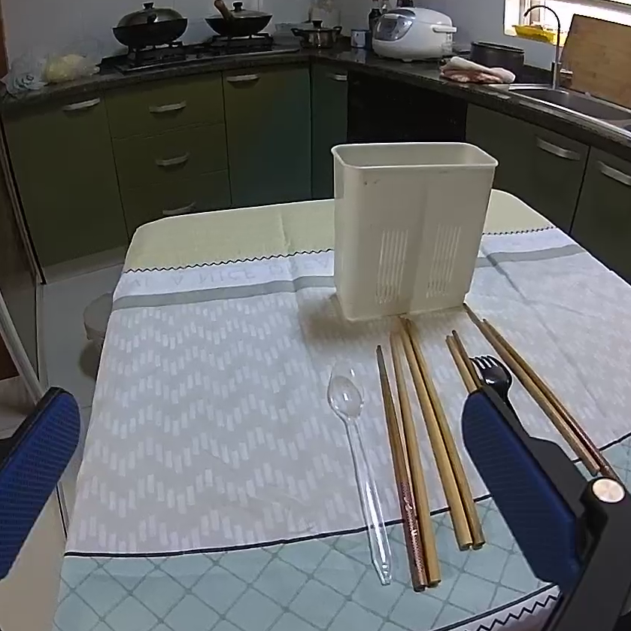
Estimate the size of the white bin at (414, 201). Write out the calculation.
Real span: about 16.5 cm
Edges: (414, 142), (417, 312)
Span in pixels = sqrt((417 - 414)^2 + (312 - 142)^2) = 170 px
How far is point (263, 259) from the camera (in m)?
0.551
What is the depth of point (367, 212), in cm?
38.0
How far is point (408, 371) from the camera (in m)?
0.384
